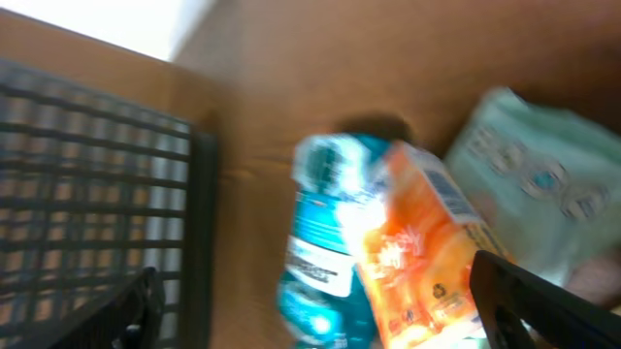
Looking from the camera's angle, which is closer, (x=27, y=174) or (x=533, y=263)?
(x=533, y=263)

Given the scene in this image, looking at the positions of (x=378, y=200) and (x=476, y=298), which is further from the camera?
(x=378, y=200)

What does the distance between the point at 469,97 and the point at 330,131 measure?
11.1 cm

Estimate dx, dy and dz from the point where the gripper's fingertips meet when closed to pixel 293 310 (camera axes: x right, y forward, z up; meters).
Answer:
(-0.009, 0.103, -0.052)

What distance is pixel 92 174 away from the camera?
32.7 centimetres

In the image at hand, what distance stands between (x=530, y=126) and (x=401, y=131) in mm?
82

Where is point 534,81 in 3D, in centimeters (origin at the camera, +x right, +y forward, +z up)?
(10.5, 14.4, 4.2)

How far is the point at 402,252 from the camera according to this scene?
136 mm

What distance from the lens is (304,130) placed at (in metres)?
0.284

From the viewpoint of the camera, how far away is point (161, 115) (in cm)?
39.8

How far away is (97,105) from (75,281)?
187mm

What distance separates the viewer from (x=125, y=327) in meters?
0.074

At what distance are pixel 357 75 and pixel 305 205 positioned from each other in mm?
108

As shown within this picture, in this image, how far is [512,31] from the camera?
0.155 metres

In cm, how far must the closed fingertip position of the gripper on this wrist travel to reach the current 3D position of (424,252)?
5.8

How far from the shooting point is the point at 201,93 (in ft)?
1.760

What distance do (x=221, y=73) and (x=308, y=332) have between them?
401 millimetres

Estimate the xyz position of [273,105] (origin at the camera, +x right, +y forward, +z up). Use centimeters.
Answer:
(-3.7, 33.6, 7.3)

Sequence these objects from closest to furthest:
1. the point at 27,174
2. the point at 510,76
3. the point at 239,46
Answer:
the point at 510,76, the point at 27,174, the point at 239,46

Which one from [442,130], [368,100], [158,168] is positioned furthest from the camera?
[158,168]

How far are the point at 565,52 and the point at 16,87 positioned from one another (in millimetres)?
428

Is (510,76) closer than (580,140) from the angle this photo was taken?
No

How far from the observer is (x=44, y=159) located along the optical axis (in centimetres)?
30.2

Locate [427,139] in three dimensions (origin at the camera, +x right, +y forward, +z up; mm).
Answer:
(70, 184, 20)

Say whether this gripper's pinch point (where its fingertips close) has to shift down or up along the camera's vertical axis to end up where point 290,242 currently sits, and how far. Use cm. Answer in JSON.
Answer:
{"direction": "down", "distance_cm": 2.6}

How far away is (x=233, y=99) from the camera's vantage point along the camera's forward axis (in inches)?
16.63

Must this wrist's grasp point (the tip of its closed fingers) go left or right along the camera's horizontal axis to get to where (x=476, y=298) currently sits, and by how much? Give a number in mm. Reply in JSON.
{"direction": "right", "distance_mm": 46}
